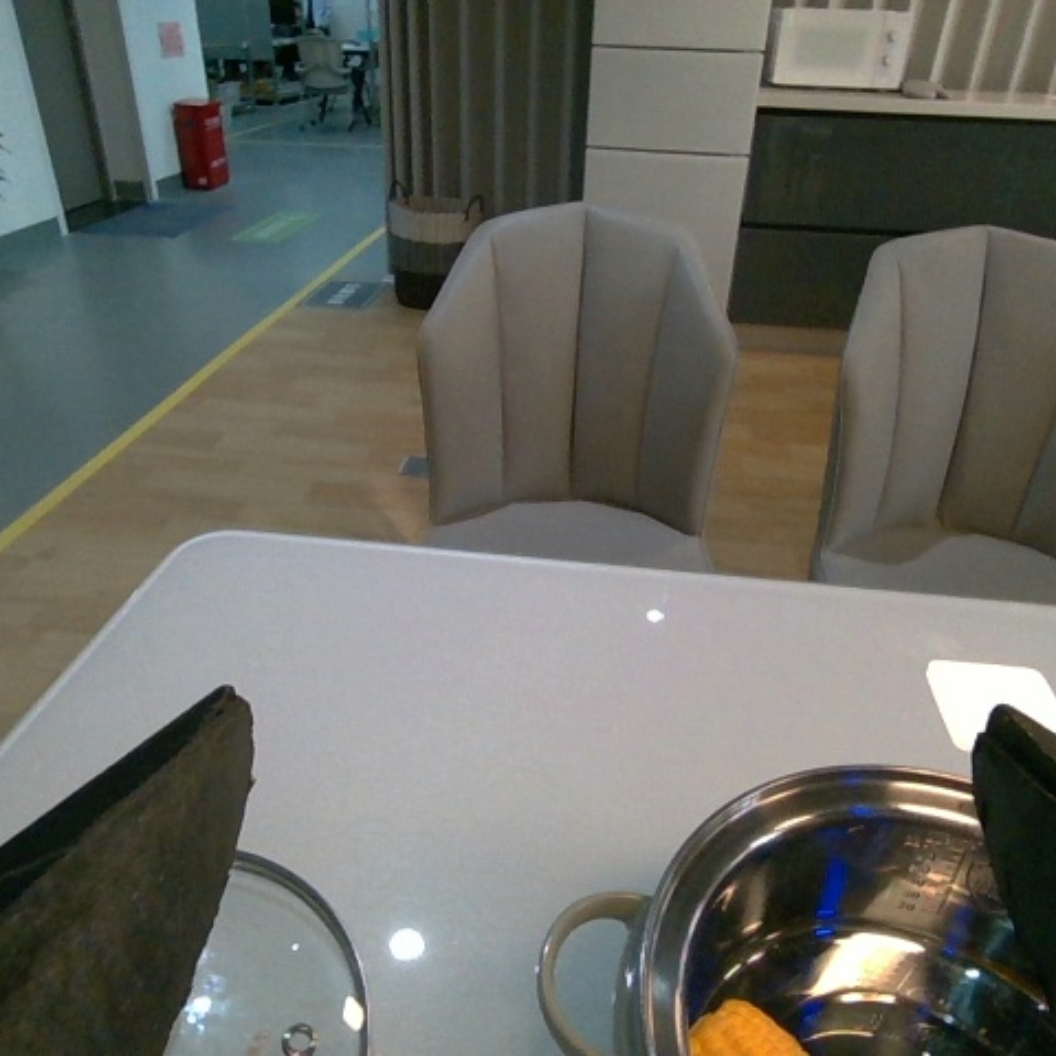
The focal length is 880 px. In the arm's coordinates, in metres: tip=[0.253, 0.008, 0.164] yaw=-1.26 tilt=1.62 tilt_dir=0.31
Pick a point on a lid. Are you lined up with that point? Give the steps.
Lid: pixel (269, 993)
Going straight down, the gripper lands: below the picture
Offset right in the picture ≈ -0.129 m
Offset up in the picture ≈ 0.213 m
Picture right, in the arm's axes = (cos(yaw), sin(yaw)) = (cos(-1.26), sin(-1.26)) = (0.306, -0.952)
Picture up, in the arm's axes = (-sin(yaw), cos(yaw)) = (0.952, 0.306)
Move = offset right * picture right + offset up * picture up = -0.129 * (0.306, -0.952) + 0.213 * (0.952, 0.306) = (0.163, 0.188) m
Goal = tip + move = (0.253, 0.008) + (0.163, 0.188) = (0.416, 0.196) m
Length of the move = sqrt(0.163^2 + 0.188^2) = 0.249 m
Lined up (within 0.02 m)? 0.249 >= 0.02, so no
